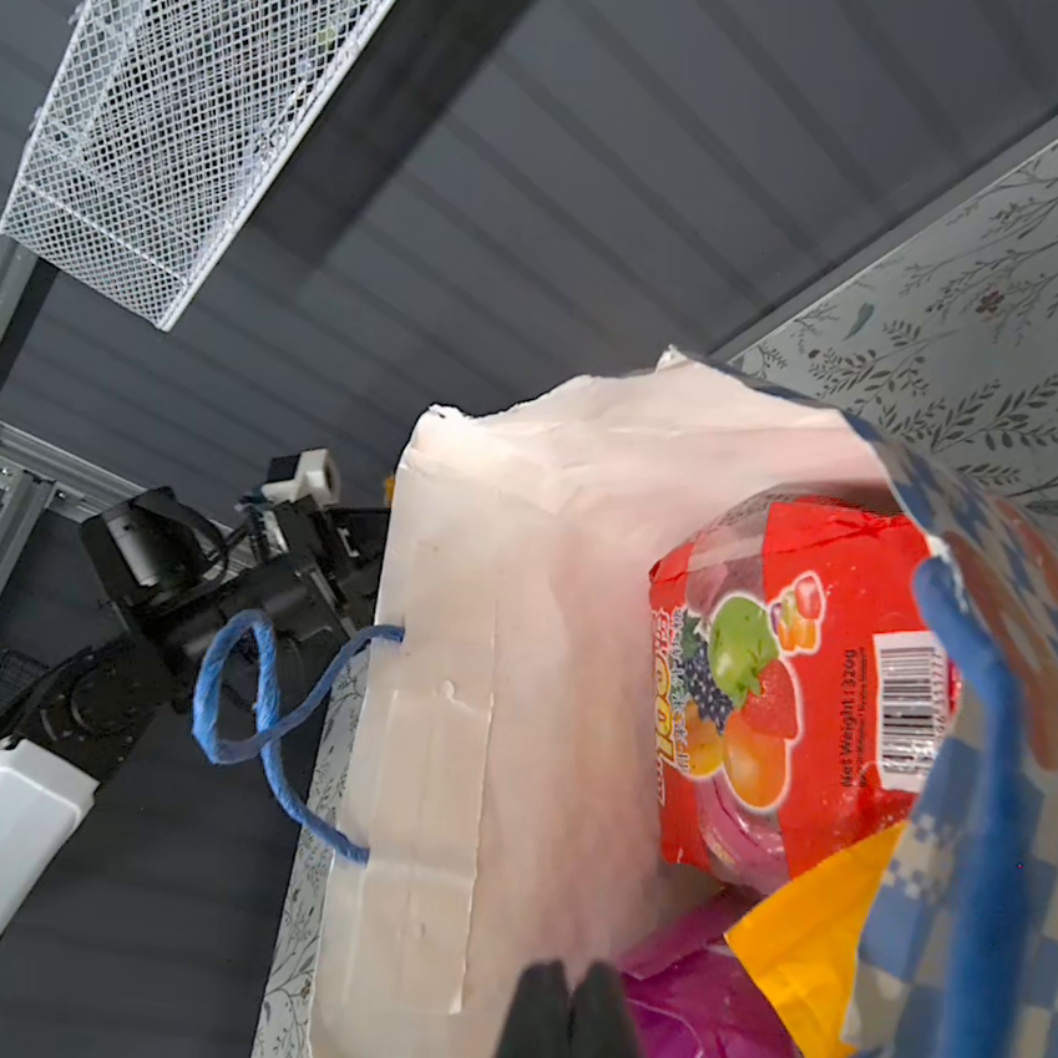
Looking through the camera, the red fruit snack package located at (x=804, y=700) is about 29.0 cm away.
